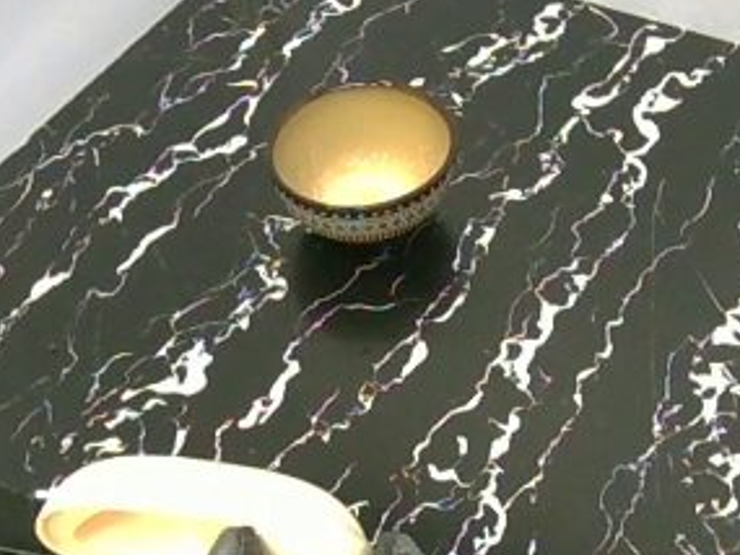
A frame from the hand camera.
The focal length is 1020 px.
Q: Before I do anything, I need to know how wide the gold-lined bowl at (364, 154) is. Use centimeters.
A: 10.5
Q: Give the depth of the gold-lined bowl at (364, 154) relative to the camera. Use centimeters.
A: 61.6
